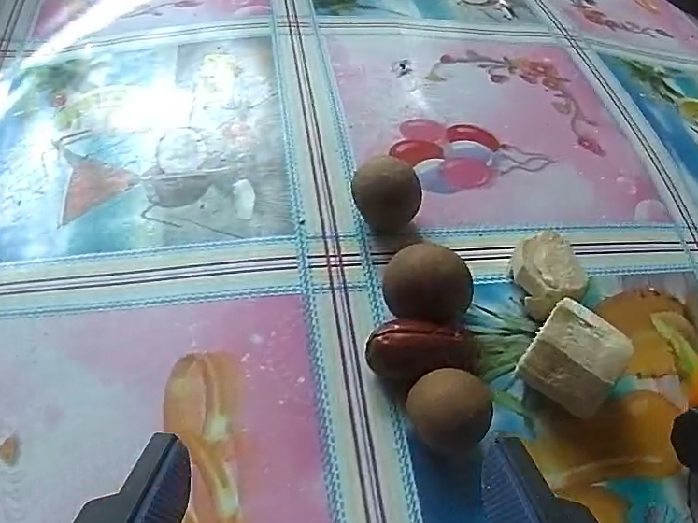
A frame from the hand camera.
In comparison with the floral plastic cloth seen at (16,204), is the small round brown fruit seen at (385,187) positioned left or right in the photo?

Right.

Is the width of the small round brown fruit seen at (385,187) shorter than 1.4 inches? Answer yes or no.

Yes.

